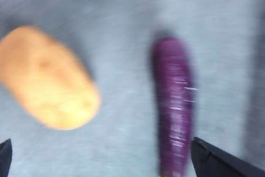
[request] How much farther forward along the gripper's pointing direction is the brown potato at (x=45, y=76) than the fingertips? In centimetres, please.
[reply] 7.2 cm.
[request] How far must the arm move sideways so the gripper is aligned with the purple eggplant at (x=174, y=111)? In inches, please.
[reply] 2.8 in to the right.
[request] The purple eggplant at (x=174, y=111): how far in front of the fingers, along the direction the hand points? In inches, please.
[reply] 4.9 in.
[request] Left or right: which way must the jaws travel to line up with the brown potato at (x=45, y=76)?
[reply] Left.
